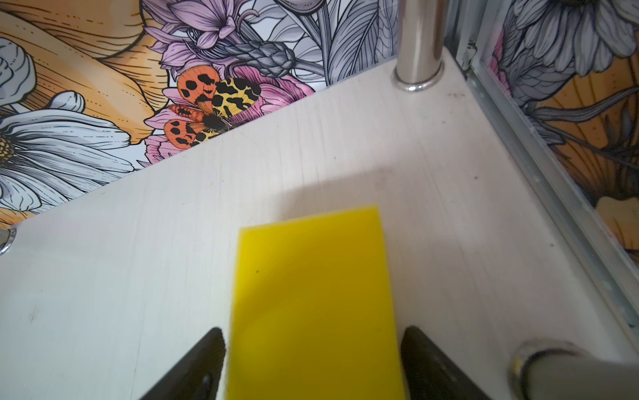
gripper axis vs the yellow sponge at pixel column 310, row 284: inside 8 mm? no
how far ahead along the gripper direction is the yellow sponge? About 9 mm.
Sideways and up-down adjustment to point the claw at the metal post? Translate 60 mm to the right and 109 mm up.
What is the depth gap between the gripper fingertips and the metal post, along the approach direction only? It's 94 mm.
